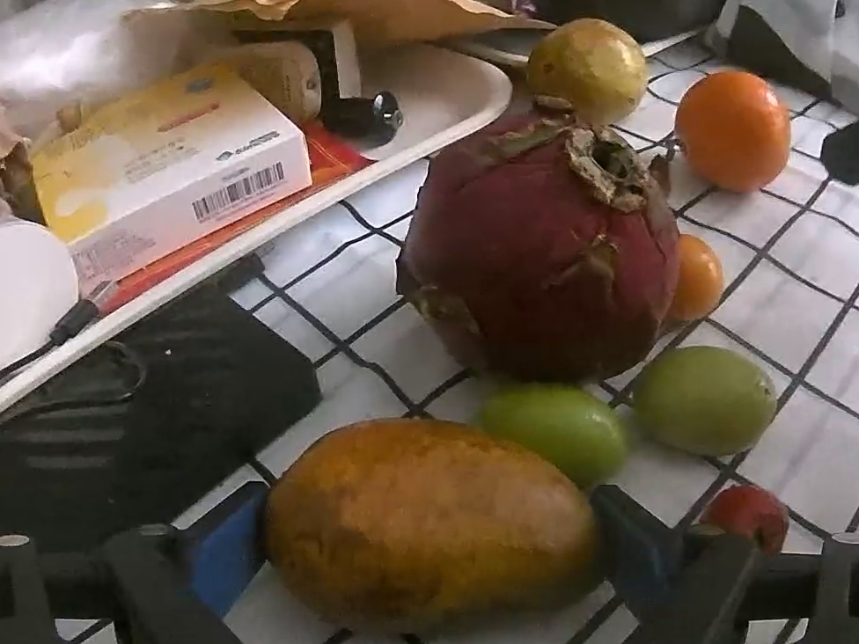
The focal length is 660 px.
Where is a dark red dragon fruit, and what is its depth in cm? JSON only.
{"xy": [537, 257], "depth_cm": 14.9}
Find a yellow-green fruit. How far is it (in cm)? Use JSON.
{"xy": [591, 66], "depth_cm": 27.0}
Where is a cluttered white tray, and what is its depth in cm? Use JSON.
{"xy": [449, 94], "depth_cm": 32.0}
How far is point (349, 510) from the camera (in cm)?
12.7
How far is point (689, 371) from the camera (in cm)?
16.2
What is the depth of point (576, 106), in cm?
28.1
